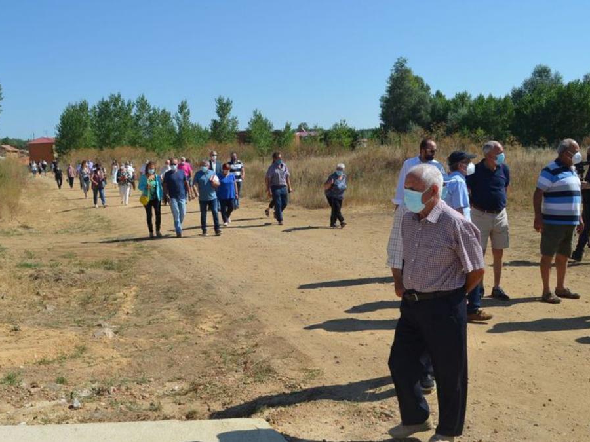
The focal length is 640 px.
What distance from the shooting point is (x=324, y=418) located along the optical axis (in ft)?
16.1

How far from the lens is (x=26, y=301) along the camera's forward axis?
30.8 ft

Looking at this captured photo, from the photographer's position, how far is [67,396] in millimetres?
5645

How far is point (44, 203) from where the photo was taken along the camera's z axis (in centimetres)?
2767

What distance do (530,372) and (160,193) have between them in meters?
11.0

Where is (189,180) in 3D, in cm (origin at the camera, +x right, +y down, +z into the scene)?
(-405, -155, 2425)

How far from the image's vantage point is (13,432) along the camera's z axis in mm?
4420

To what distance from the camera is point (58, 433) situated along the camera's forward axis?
443cm

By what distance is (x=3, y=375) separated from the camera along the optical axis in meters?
6.11

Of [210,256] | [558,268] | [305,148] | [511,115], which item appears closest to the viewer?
[558,268]

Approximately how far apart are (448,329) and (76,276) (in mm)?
8300

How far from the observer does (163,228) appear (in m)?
17.0

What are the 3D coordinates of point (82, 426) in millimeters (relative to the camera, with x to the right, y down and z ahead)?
(-1534, 1489, 4568)

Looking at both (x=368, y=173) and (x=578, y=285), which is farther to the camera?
(x=368, y=173)

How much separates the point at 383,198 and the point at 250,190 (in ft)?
24.0

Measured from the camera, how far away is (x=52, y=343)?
718 centimetres

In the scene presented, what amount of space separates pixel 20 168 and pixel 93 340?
3374cm

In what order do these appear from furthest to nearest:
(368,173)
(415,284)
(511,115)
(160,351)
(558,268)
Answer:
(511,115) > (368,173) > (558,268) > (160,351) > (415,284)

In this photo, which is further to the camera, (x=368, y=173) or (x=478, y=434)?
(x=368, y=173)

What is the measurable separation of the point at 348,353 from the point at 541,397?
1849 millimetres

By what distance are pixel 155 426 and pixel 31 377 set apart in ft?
7.17

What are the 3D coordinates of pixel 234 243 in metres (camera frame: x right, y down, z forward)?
(-1.32, 0.50, 13.85)

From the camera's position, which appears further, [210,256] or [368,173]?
[368,173]
